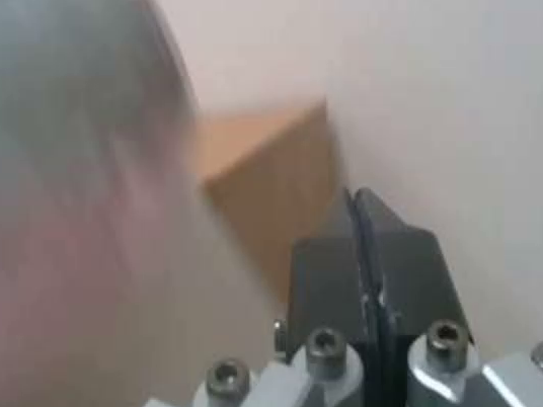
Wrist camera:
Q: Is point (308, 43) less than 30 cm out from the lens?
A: No
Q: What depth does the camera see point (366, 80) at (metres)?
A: About 0.616 m
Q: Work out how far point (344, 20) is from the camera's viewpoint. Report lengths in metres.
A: About 0.611 m
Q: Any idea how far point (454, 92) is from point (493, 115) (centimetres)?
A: About 5.2 cm
